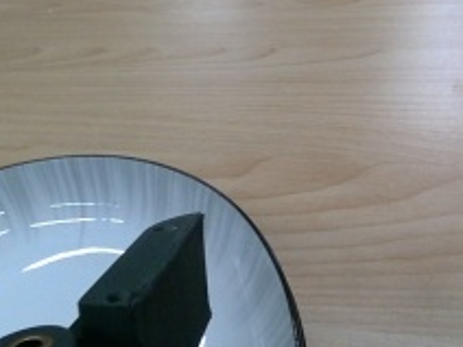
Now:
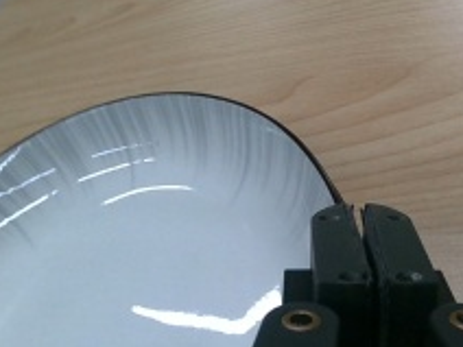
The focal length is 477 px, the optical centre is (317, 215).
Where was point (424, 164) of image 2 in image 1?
[362, 262]
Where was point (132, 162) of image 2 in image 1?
[84, 219]
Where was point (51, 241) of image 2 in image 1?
out of view
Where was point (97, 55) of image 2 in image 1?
[57, 92]
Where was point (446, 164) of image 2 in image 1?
[382, 265]
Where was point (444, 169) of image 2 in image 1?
[379, 269]
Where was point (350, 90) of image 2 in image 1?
[304, 179]
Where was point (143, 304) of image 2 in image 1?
out of view
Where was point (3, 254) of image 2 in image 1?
out of view
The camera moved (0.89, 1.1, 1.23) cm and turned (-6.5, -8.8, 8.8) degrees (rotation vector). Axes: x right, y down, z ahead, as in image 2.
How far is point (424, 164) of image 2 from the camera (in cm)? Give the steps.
In image 1: (362, 262)
Lens distortion: small
Corrected for the turn = (362, 262) rotated by (6.5, 8.8, -8.8) degrees = (440, 195)
Disparity in y = 195 - 164 = 31 px
Pixels from centre = 195 - 215 = -20 px
Depth = (focal length * move down - pixels from centre * move ahead) / disparity = (477 * 1.1 - (-20) * 1.23) / 31 = (524.7 - (-24.6)) / 31 = 549.3 / 31 = 17.7 cm
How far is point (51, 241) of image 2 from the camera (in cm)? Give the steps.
In image 1: out of view, so can't triangulate
Depth: about 18.4 cm
